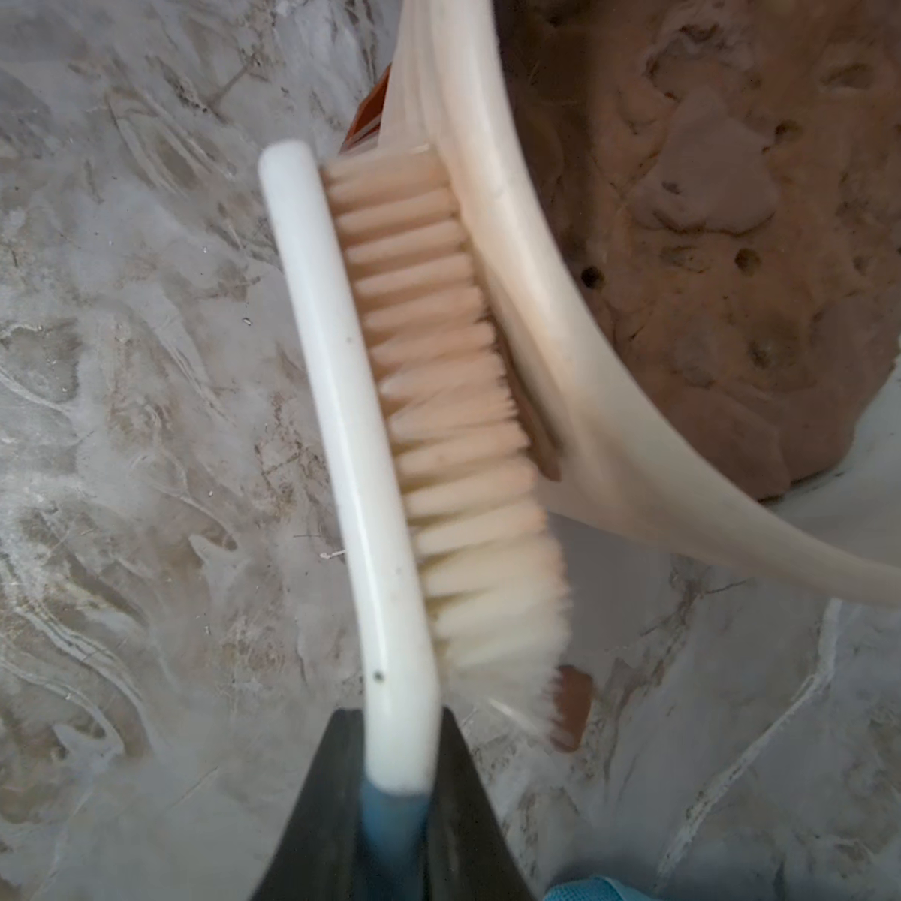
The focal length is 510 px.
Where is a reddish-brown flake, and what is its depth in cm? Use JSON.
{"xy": [573, 706], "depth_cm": 26.3}
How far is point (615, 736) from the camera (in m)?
0.267
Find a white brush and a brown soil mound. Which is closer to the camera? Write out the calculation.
White brush: pixel (348, 406), depth ~ 7.0 cm
Brown soil mound: pixel (738, 233), depth ~ 15.0 cm
Depths: 7.0 < 15.0
Closer to the camera: white brush
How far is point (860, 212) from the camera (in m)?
0.159
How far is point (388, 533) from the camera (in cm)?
6.7
